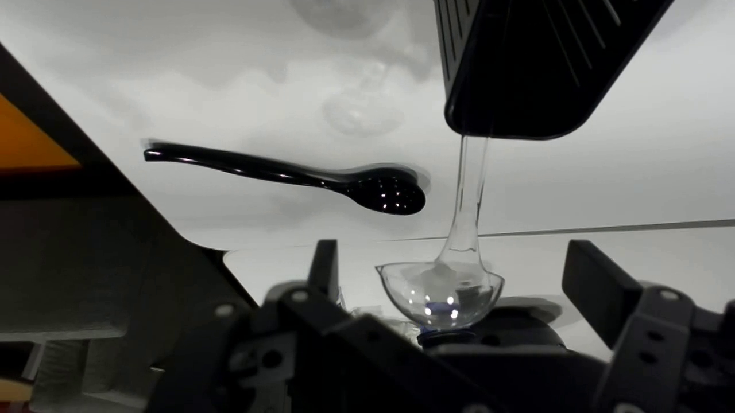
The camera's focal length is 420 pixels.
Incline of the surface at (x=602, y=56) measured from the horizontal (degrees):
86 degrees
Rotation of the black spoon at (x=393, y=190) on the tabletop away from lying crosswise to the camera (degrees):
14 degrees
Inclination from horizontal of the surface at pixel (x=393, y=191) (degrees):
14 degrees
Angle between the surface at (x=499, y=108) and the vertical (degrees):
17 degrees
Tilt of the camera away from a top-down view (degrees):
58 degrees
